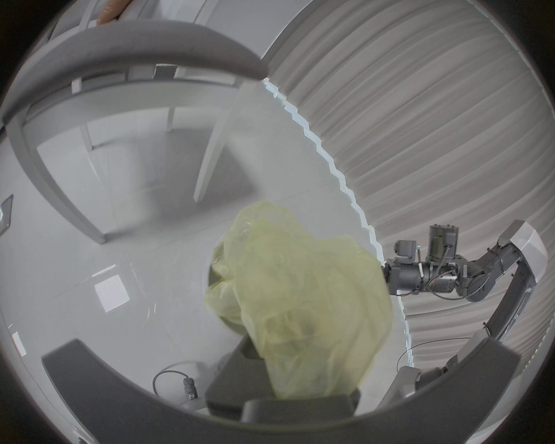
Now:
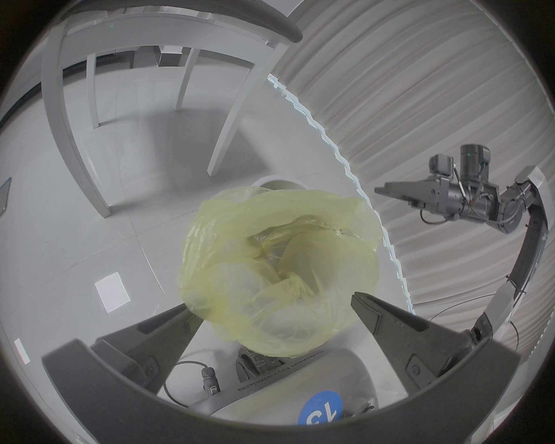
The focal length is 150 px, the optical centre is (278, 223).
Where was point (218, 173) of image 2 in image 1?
[204, 198]
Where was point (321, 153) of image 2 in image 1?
[315, 168]
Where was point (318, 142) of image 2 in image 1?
[313, 156]
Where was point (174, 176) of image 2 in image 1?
[162, 203]
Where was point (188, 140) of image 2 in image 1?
[177, 164]
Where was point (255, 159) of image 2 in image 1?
[243, 181]
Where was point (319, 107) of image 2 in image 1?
[317, 118]
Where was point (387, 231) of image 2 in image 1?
[383, 248]
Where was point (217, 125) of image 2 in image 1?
[207, 145]
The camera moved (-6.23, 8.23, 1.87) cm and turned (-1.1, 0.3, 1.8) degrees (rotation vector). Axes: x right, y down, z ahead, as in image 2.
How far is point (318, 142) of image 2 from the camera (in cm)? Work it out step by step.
Same point in image 1: (313, 156)
Lens distortion: too large to triangulate
Depth by eye: about 112.6 cm
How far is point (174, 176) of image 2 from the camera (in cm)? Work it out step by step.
Same point in image 1: (162, 203)
Lens distortion: too large to triangulate
Depth by eye: about 38.4 cm
